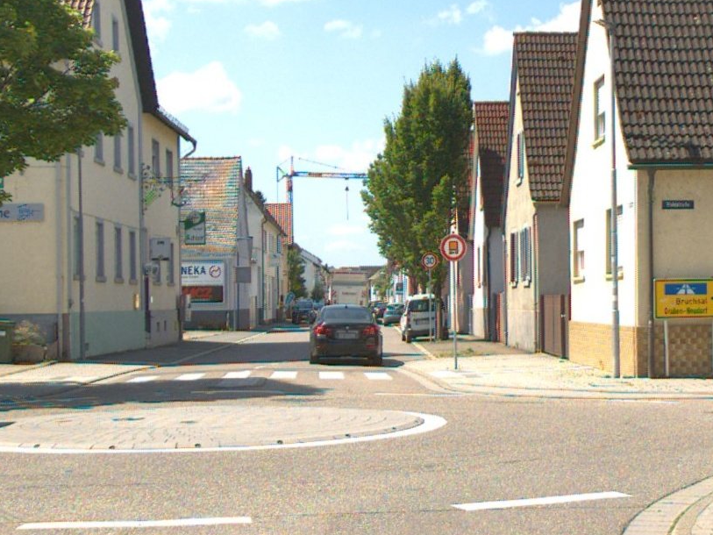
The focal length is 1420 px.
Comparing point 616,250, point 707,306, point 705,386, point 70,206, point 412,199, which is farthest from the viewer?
point 412,199

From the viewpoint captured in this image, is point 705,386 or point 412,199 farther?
point 412,199

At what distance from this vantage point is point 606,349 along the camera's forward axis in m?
29.1

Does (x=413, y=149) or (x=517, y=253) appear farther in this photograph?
(x=413, y=149)

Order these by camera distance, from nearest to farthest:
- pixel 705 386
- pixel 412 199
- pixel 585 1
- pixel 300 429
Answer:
pixel 300 429
pixel 705 386
pixel 585 1
pixel 412 199

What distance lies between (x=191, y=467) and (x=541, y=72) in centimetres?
3149

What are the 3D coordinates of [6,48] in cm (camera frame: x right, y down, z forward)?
(-556, -333, 2313)

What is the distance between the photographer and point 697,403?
1936cm

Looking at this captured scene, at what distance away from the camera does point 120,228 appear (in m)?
46.1

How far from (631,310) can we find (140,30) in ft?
86.2

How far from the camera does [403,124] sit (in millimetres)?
53140

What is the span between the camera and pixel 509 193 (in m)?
46.6

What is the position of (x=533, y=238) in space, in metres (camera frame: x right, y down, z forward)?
(5.02, -0.79, 39.89)

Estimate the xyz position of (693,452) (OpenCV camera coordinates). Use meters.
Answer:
(3.25, 1.70, 13.45)

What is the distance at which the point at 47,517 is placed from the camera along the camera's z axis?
10153 millimetres

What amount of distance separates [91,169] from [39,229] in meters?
3.63

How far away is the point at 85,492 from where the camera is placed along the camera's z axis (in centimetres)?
1134

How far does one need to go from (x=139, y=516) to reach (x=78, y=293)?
3087 centimetres

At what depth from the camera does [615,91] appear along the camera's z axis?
26.3 metres

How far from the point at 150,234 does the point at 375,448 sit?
3841cm

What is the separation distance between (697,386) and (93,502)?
1473 centimetres

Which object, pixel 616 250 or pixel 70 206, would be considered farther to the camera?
pixel 70 206

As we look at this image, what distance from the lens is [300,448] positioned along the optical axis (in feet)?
45.9
